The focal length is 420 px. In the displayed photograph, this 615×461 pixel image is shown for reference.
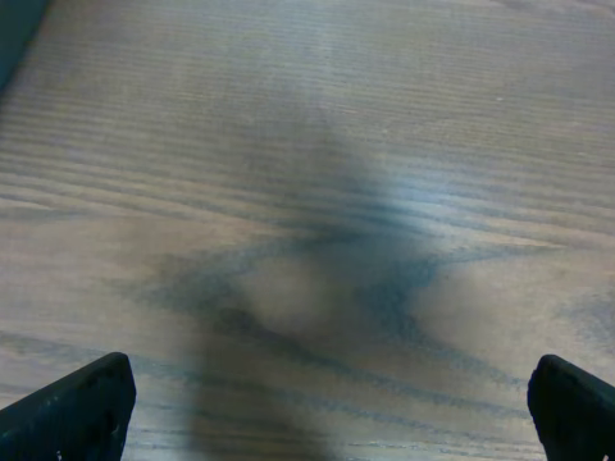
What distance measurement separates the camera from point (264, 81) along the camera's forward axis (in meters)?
0.257

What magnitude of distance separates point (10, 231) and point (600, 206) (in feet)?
1.041

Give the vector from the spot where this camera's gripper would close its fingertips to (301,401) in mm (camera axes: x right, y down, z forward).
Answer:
(-6, 44, 93)

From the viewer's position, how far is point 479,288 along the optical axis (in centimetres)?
20.8

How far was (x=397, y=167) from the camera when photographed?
0.235m

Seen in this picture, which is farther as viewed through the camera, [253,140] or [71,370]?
[253,140]

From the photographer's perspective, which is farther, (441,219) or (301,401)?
(441,219)

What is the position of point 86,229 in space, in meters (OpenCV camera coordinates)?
(-0.113, 0.000, 0.219)

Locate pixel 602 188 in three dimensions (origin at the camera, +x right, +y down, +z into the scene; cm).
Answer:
(17.1, -2.4, 23.0)

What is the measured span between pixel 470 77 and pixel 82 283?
25.4 cm

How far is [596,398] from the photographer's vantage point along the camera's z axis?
70 mm

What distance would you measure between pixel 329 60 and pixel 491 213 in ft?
0.452

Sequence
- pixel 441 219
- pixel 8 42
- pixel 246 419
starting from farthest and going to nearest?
pixel 8 42
pixel 441 219
pixel 246 419

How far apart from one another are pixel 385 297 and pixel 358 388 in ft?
0.148

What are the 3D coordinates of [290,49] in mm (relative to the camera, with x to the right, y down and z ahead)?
(-11, -116, 268)

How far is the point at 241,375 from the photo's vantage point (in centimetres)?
19.2

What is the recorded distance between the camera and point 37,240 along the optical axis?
21.7cm

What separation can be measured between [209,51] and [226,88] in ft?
0.106

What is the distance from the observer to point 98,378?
0.089m

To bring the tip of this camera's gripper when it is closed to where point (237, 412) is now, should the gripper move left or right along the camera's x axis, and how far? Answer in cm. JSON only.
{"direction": "left", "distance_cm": 3.5}

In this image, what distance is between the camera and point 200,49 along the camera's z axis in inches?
10.51

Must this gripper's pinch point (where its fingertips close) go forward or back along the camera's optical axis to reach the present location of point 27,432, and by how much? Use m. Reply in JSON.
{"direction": "back", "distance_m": 0.026}

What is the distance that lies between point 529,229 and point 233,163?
0.167 m

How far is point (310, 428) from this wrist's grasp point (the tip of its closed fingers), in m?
0.104

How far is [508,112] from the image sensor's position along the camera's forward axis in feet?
0.821

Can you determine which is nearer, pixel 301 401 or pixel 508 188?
pixel 301 401

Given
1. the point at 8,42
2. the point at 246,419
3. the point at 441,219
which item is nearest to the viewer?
the point at 246,419
